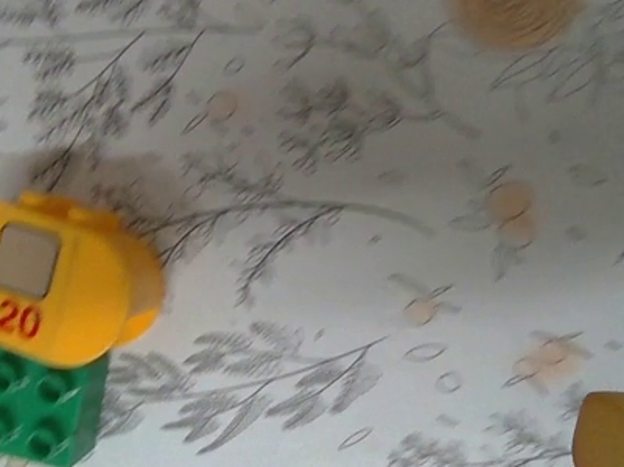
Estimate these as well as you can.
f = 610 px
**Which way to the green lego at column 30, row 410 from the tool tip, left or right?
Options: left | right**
left

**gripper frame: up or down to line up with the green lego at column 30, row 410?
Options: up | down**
down

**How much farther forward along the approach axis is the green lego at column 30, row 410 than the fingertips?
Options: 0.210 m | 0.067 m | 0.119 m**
0.067 m

